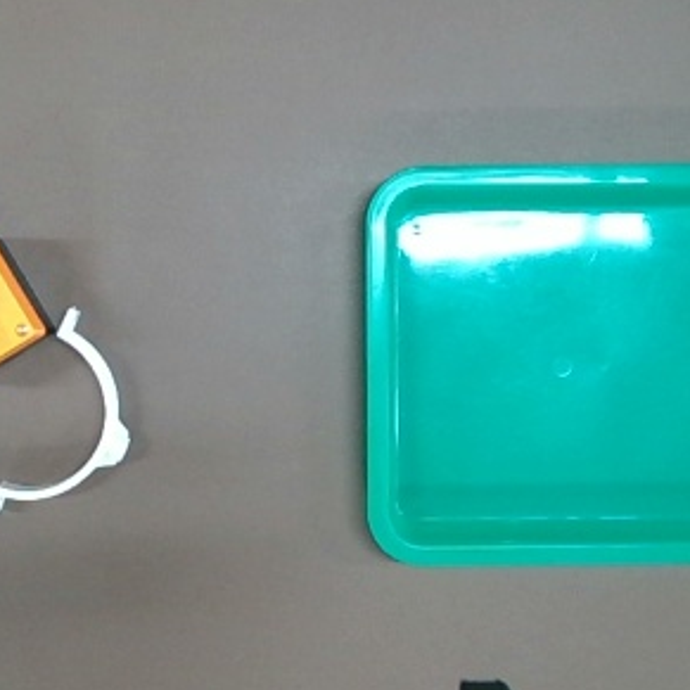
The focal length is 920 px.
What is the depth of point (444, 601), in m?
0.64
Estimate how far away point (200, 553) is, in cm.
64.3
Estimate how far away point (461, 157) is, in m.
0.62
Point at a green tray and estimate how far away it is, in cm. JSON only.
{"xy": [620, 352], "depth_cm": 62.9}
